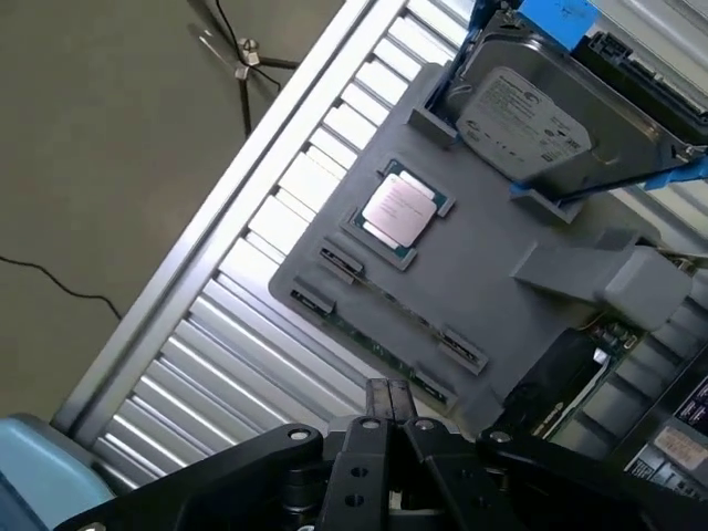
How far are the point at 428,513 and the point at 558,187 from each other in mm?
243

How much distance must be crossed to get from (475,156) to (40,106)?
1.307 meters

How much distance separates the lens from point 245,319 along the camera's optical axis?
0.338 metres

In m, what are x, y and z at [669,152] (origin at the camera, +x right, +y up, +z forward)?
(0.129, 0.048, 0.176)

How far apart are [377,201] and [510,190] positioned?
9.8 centimetres

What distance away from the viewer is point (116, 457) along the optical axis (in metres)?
0.349

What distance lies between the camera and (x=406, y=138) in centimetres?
31.5

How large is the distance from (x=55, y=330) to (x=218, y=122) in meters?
0.737

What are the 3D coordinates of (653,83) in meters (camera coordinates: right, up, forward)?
(0.115, 0.072, 0.165)

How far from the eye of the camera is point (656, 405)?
316 millimetres

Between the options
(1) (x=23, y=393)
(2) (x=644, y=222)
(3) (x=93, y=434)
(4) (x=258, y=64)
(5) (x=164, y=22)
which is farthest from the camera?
(1) (x=23, y=393)

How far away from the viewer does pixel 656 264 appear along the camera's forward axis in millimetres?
181

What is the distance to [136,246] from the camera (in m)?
1.172

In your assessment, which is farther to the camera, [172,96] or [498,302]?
[172,96]

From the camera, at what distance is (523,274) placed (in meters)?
0.306

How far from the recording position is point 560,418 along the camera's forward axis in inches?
10.01

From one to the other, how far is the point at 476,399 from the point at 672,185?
218mm

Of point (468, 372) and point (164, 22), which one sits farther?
point (164, 22)

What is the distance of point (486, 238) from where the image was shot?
319 millimetres

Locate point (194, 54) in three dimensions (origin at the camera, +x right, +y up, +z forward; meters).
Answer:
(-0.416, 0.564, 1.128)

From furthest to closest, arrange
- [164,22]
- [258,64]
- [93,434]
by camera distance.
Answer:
1. [164,22]
2. [258,64]
3. [93,434]

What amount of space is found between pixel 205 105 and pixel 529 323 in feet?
3.527

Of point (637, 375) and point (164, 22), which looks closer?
point (637, 375)
